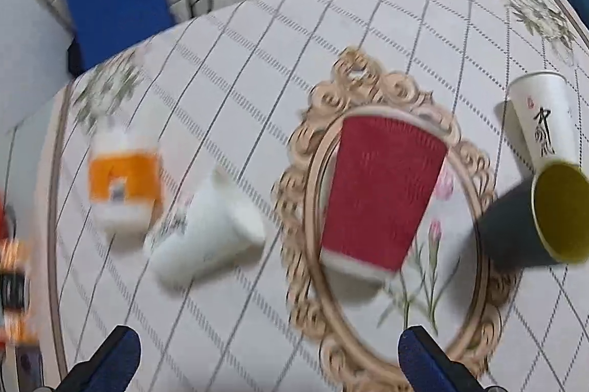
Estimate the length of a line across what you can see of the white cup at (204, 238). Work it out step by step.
True size ≈ 6.4 cm
Endpoints: (177, 209), (227, 264)
Apparent size = √((227 − 177)² + (264 − 209)²) = 74 px
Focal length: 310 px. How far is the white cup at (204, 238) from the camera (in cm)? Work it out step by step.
Depth = focal length × true size / apparent size = 310 × 6.4 / 74 = 26.8 cm
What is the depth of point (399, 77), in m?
0.28
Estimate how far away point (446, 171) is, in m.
0.26
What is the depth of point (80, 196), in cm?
36.2
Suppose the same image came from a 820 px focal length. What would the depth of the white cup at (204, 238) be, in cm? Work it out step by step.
Depth = focal length × true size / apparent size = 820 × 6.4 / 74 = 70.9 cm
